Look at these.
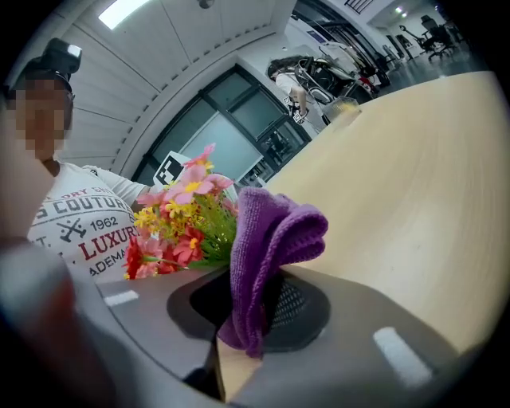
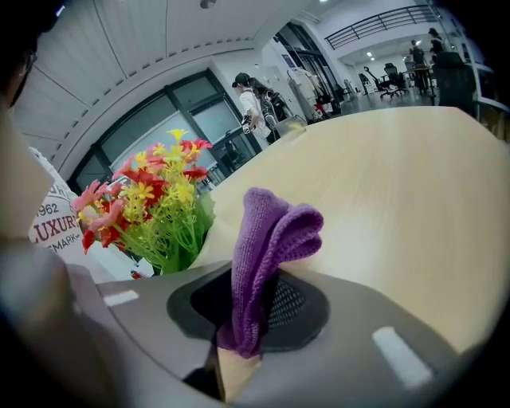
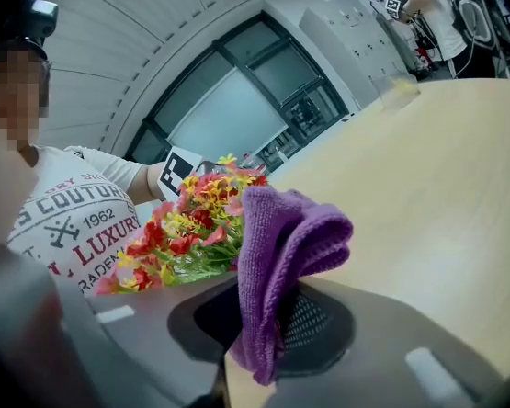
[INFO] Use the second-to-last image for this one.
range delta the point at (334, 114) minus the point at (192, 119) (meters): 0.61
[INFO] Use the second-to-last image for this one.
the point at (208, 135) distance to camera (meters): 2.16
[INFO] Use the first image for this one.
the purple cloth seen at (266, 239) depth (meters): 0.07
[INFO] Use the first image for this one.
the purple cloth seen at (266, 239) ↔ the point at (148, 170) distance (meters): 3.31
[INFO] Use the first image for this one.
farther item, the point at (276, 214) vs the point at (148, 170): point at (148, 170)
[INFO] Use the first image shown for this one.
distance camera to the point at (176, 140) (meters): 2.21
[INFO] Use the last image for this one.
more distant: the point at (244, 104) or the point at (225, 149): point at (225, 149)
